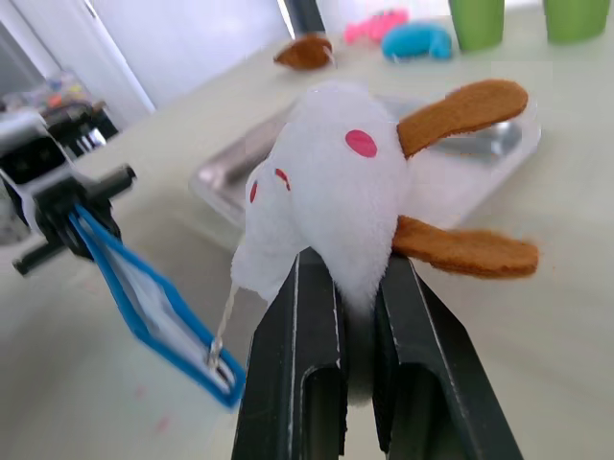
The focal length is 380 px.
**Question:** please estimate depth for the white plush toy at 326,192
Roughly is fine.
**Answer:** around 8 cm

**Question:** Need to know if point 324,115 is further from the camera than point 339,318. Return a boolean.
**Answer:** true

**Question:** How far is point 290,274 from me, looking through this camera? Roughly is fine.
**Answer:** around 7 cm

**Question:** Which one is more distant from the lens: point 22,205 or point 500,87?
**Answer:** point 22,205

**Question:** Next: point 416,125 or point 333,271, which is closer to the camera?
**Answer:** point 333,271

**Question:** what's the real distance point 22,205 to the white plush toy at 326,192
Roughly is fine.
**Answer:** around 36 cm

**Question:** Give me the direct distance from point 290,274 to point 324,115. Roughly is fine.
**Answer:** around 5 cm

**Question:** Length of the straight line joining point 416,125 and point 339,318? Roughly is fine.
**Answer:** around 6 cm

